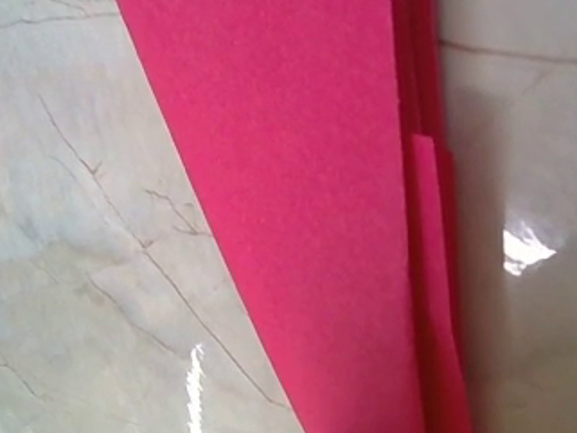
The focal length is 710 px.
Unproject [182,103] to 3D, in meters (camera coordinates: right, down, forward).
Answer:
(-0.012, -0.013, 0.086)

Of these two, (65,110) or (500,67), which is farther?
(65,110)

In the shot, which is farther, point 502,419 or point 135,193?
point 135,193

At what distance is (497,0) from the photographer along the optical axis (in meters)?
0.058

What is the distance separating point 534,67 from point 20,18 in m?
0.085

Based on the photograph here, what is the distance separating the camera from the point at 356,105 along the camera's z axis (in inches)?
2.64

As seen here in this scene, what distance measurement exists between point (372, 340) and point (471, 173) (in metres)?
0.022

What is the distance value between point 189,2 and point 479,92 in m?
0.035

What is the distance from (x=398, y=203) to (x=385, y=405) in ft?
0.078

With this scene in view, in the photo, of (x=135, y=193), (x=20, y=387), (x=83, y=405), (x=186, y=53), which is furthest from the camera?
(x=20, y=387)

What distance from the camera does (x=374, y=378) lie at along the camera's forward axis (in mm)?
76

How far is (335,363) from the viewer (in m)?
0.081

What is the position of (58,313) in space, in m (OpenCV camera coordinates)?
(-0.045, 0.019, 0.141)

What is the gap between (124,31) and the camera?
9.5 centimetres

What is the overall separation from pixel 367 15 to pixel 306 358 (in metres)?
0.041

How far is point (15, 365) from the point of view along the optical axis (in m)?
0.168

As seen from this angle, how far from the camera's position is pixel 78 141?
113mm

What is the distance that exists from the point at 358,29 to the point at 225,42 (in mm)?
18

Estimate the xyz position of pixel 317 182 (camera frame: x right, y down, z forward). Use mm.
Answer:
(3, -3, 74)

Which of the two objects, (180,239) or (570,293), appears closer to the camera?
(570,293)

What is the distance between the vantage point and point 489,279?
0.218 feet

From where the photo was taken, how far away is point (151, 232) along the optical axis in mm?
107

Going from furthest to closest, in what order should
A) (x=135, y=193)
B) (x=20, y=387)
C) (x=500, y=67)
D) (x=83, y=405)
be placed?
(x=20, y=387) → (x=83, y=405) → (x=135, y=193) → (x=500, y=67)
